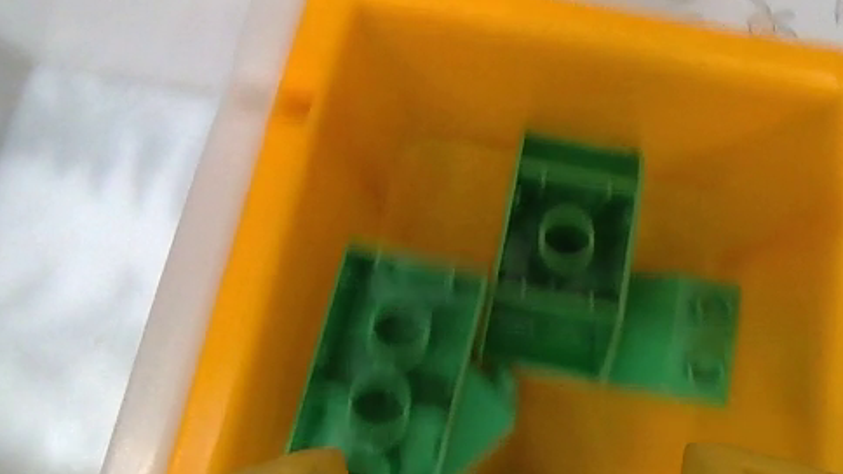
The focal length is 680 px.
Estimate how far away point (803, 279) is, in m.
0.140
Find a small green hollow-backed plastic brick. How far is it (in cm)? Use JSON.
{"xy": [394, 345], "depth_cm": 14.1}
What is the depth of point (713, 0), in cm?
22.5
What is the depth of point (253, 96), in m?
0.132
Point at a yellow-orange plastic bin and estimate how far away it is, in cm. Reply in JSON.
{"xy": [418, 79], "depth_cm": 16.7}
